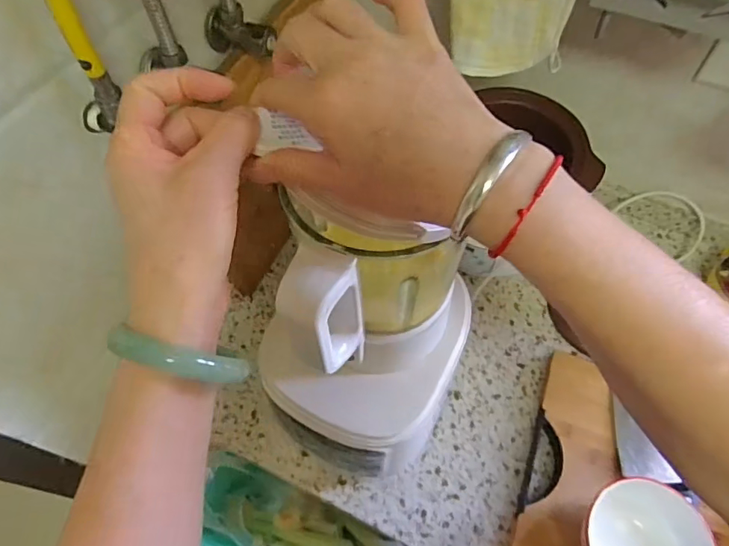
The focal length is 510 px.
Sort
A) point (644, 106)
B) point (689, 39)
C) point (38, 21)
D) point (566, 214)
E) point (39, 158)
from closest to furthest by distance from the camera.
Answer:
point (566, 214)
point (38, 21)
point (39, 158)
point (689, 39)
point (644, 106)

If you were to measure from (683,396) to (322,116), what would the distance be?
0.196 meters

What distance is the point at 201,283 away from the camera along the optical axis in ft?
0.761

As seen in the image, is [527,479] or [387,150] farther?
[527,479]

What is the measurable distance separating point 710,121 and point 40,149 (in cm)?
75.9

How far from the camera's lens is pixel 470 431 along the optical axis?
647 millimetres

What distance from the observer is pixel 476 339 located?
2.323 ft

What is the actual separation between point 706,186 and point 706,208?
39 millimetres

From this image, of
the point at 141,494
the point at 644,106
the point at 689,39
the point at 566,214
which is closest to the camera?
the point at 566,214

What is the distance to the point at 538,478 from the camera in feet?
2.019

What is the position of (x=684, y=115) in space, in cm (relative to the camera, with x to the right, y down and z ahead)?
(42.6, -21.0, 64.0)

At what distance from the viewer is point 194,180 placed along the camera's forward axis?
9.11 inches

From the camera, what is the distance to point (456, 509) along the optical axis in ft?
1.992

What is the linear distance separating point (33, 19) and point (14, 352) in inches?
11.38

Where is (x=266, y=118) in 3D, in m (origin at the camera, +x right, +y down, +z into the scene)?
(-0.054, -0.086, 0.278)

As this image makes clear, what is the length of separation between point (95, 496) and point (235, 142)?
0.174m

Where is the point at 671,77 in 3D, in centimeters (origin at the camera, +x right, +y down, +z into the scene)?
(38.8, -24.8, 60.6)

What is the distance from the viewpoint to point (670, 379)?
0.210 m

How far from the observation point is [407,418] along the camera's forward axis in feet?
1.654

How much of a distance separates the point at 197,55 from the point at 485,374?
1.717 ft

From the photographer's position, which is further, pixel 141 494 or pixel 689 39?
pixel 689 39

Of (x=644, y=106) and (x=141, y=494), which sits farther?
(x=644, y=106)

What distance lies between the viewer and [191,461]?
26.4cm
